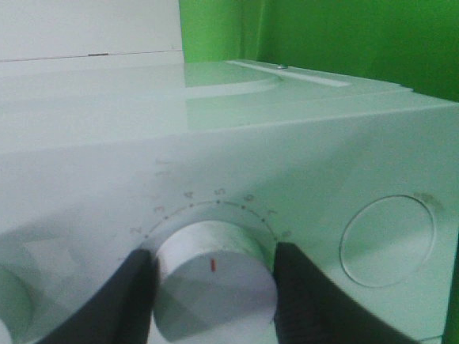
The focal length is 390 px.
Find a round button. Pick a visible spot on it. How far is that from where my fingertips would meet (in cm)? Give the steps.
Where the fingertips would meet: at (206, 277), depth ≈ 12.0 cm
Round button: at (386, 242), depth ≈ 13.0 cm
Ahead = object depth - fingertip depth = 13.0 - 12.0 = 1.0 cm
Right of the fingertips ≈ 5.8 cm
Down from the fingertips ≈ -0.9 cm
Total distance = sqrt(ahead^2 + right^2 + down^2) = sqrt(1.0^2 + 5.8^2 + (-0.9)^2) = 6.0 cm
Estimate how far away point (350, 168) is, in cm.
11.9
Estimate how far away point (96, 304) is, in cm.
8.4
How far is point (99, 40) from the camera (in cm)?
76.1
